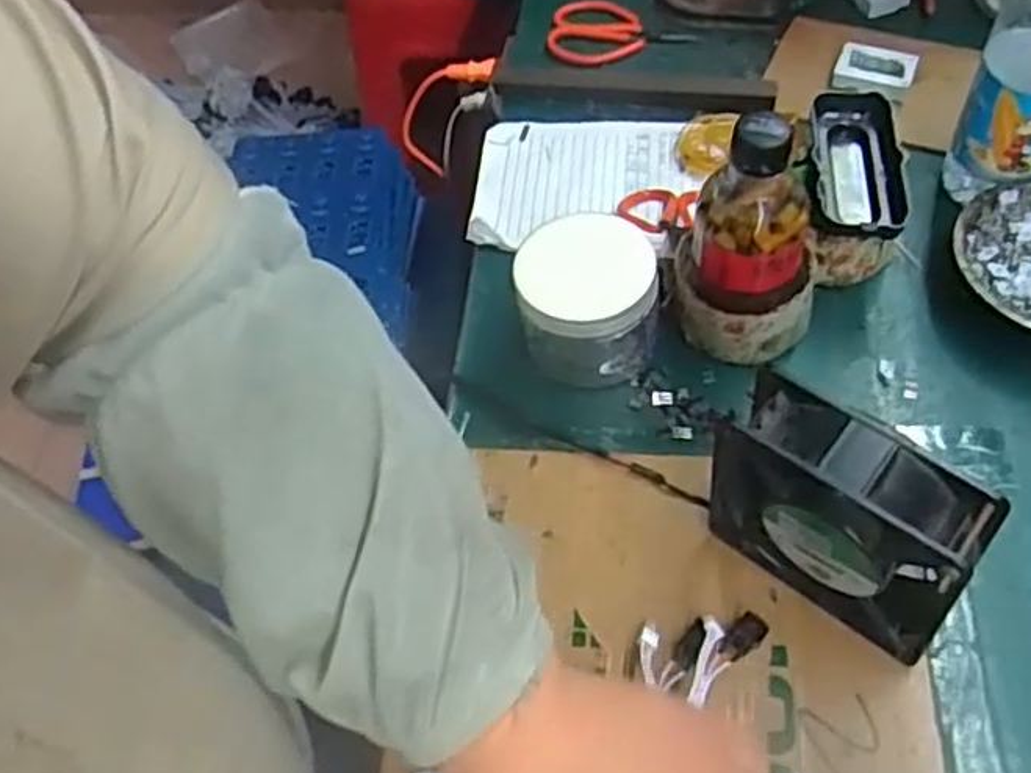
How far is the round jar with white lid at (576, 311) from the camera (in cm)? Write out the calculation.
Edge pixels: (587, 213), (588, 389)
Actual size ~ 10.6 cm
Size in the image = sqrt((588 - 587)**2 + (389 - 213)**2) = 176 px
Focal length ~ 940 px
Depth = focal length * actual size / size in the image = 940 * 10.6 / 176 = 56.6 cm
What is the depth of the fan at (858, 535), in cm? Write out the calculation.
Edge pixels: (715, 428), (966, 587)
Actual size ~ 14.0 cm
Size in the image = sqrt((966 - 715)**2 + (587 - 428)**2) = 297 px
Depth = focal length * actual size / size in the image = 940 * 14.0 / 297 = 44.3 cm
